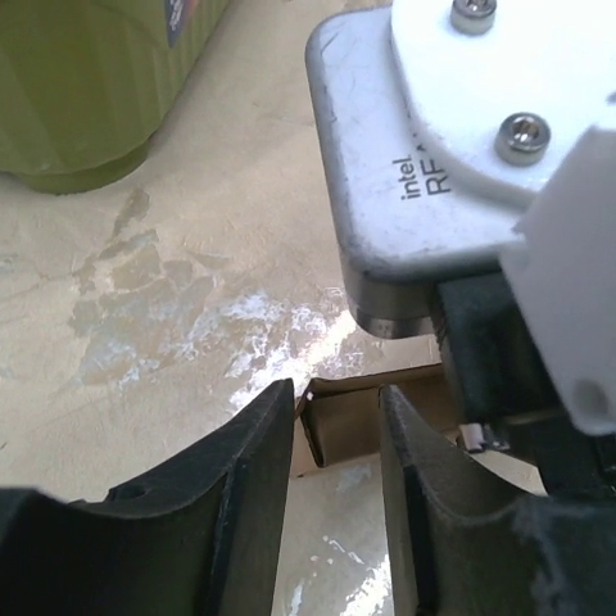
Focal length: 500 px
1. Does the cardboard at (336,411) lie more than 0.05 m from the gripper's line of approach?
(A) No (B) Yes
(A) No
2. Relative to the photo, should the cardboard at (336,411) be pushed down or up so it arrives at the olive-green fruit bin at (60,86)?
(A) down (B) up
(B) up
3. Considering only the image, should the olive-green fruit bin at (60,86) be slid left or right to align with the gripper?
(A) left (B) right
(B) right
